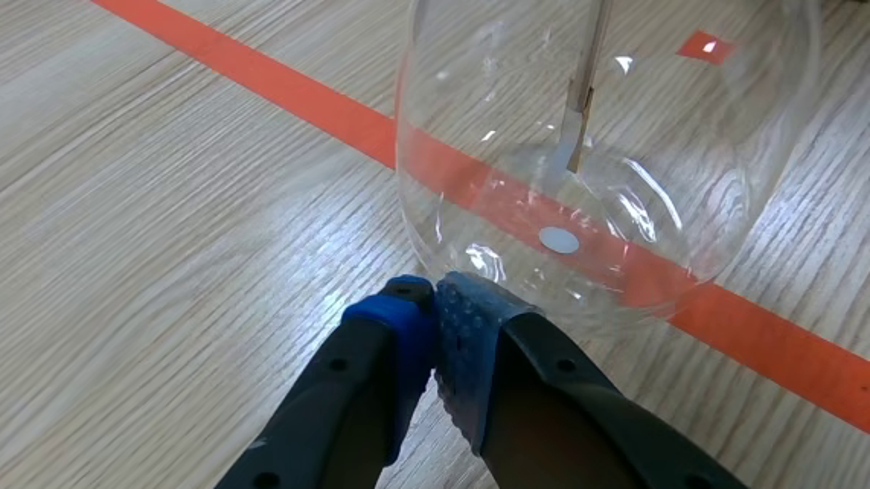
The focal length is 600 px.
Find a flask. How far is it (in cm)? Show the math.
Pixel: (611, 128)
Edges: (396, 117), (808, 117)
Apparent size = 808 - 396 = 412 px
True size ≈ 14.4 cm
Depth = focal length · true size / apparent size = 600 · 14.4 / 412 = 21.0 cm
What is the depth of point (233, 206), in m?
0.209
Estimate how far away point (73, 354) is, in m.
0.180
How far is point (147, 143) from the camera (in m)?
0.233
